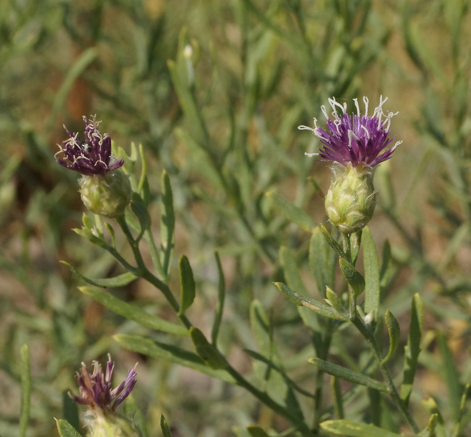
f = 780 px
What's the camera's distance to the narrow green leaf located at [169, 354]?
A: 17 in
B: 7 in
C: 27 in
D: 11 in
B
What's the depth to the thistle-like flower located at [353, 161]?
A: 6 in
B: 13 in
A
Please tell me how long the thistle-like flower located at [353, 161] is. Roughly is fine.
1 in
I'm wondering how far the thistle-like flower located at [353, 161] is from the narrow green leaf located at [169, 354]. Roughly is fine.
2 in
